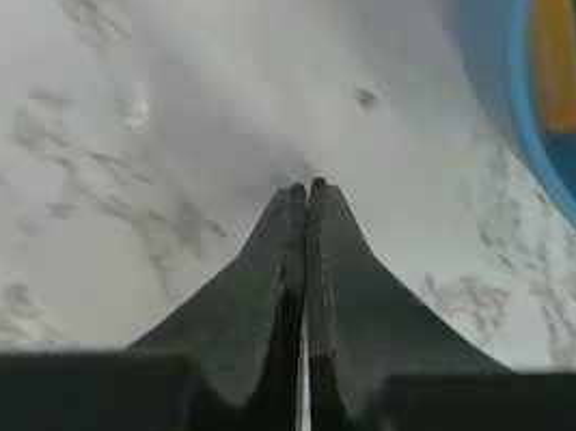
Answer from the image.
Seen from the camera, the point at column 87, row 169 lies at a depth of 15.3 centimeters.
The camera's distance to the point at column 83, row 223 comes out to 15.7 centimeters.
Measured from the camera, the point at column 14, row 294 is 16.2 centimeters away.
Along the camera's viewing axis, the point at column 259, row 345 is 8.2 centimeters out.
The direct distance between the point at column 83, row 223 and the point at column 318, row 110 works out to 4.8 centimeters.
